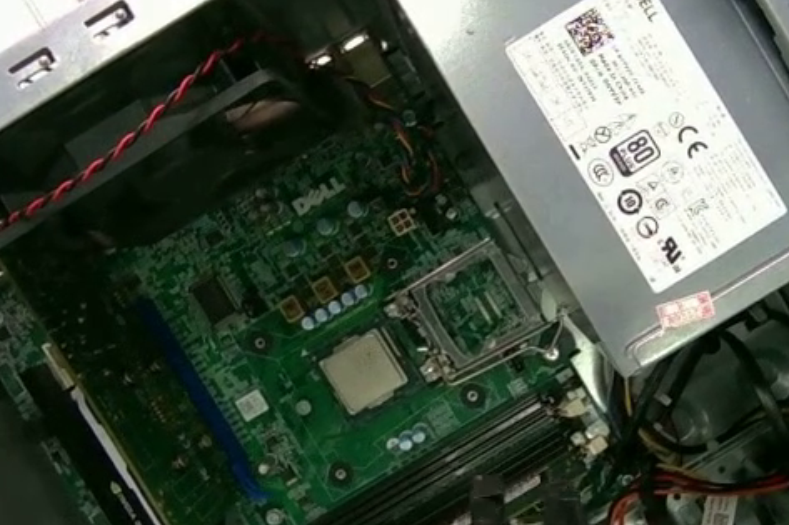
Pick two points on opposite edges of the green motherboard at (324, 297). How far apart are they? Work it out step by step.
True size ≈ 24.2 cm
Edge pixels: (56, 467), (474, 203)
Size in pixels = sqrt((474 - 56)^2 + (467 - 203)^2) = 494 px
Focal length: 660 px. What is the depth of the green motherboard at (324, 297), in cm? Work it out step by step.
Distance from the camera = focal length * true size / size in pixels = 660 * 24.2 / 494 = 32.3 cm
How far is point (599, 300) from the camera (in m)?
0.178
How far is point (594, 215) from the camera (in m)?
0.178
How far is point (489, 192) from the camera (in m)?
0.324
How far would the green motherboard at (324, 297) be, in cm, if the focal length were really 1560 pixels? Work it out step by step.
Distance from the camera = focal length * true size / size in pixels = 1560 * 24.2 / 494 = 76.4 cm
